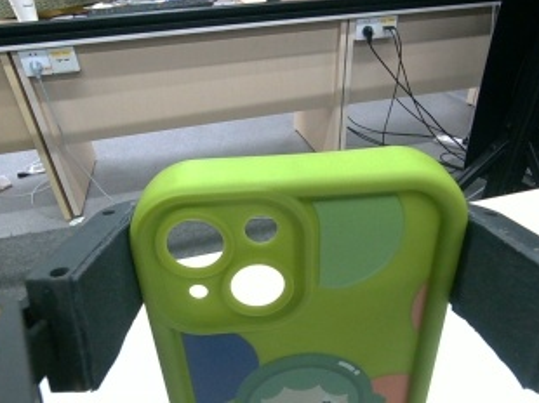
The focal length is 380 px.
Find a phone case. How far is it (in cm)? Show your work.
Pixel: (296, 318)
Opposite edges: (138, 275), (452, 275)
Span in the image = 452 − 138 = 314 px
Real span ≈ 7.5 cm
Depth = focal length × real span ÷ span in the image = 380 × 7.5 ÷ 314 = 9.1 cm
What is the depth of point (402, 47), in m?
1.52
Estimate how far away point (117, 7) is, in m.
1.41
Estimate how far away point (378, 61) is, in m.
1.54
